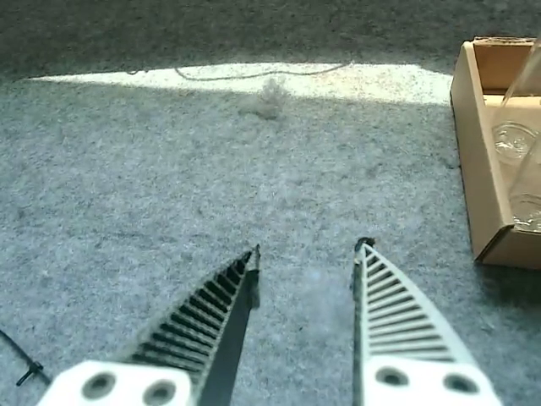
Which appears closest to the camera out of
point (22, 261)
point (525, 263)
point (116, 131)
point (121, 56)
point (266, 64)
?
point (525, 263)

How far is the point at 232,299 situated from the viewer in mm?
111

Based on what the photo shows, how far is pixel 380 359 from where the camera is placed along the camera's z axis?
0.266 feet

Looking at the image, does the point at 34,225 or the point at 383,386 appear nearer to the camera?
the point at 383,386

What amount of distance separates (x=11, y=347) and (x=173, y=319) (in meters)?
0.178

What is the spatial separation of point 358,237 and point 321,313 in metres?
0.053

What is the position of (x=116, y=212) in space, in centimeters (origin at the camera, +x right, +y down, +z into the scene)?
(-10.5, 0.7, 26.1)

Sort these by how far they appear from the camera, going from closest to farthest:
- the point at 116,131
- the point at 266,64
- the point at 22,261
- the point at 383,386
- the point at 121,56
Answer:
1. the point at 383,386
2. the point at 22,261
3. the point at 116,131
4. the point at 266,64
5. the point at 121,56

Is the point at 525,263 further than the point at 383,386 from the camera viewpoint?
Yes

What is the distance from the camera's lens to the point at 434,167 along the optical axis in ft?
0.845

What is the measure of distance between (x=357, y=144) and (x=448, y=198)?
0.071 meters

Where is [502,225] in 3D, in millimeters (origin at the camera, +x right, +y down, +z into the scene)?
(112, 11, 184)

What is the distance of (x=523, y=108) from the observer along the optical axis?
0.276m

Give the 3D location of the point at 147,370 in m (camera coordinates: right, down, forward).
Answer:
(-0.025, 0.035, 0.078)

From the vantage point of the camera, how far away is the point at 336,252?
0.229 m

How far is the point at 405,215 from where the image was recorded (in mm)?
239

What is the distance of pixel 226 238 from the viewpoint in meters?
0.242

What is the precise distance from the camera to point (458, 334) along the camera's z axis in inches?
7.81

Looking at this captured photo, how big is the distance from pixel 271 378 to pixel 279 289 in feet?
0.154

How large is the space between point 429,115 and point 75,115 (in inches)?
11.15

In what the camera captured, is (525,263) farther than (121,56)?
No

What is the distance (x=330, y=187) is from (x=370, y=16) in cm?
20.0

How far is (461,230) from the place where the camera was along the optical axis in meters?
0.230
